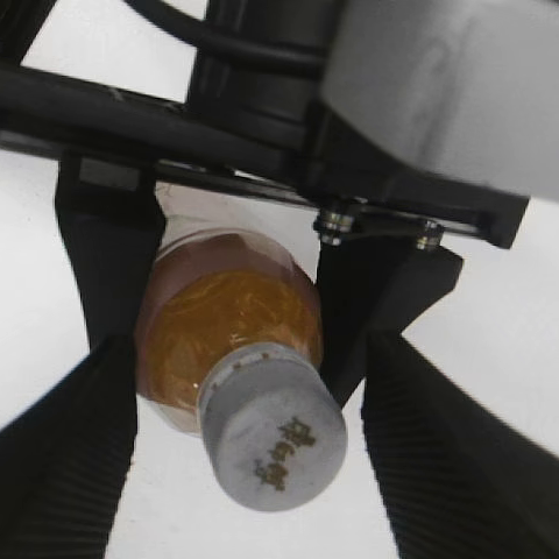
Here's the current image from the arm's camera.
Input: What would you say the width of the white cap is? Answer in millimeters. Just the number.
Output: 28
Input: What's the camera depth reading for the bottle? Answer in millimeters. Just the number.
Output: 142
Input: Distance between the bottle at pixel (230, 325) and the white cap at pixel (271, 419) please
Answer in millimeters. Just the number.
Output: 36
